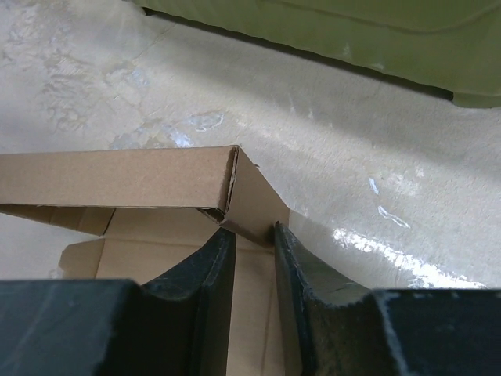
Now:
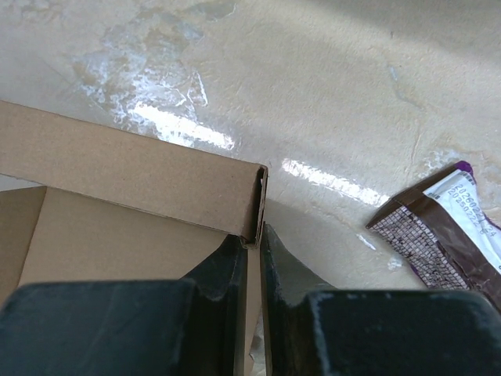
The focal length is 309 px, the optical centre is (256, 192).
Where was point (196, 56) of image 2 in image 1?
hidden
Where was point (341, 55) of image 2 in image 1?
[320, 165]
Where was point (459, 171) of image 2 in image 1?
hidden
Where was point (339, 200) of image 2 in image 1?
hidden
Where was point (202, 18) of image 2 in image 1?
[193, 128]
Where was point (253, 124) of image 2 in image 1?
hidden
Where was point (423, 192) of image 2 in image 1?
hidden
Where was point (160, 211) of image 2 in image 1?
moved
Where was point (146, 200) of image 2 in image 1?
moved
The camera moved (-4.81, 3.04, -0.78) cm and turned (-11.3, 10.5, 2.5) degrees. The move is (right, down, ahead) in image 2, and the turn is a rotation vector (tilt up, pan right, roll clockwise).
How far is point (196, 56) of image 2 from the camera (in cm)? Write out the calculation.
In image 1: hidden, so can't triangulate
Depth by eye ≈ 19.4 cm
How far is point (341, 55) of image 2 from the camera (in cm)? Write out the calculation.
In image 1: (320, 165)
Lens distortion: small
With the camera's turn undone = (320, 165) rotated by (11.3, -10.5, -2.5) degrees = (261, 101)
Parallax in x = 261 - 341 = -80 px
Pixels from centre = 261 - 256 = 5 px
Depth = (focal length · move right - pixels from centre · move ahead) / parallax = (309 · (-4.81) - 5 · (-0.78)) / (-80) = (-1486.29 - (-3.9)) / (-80) = -1482.39 / (-80) = 18.5 cm
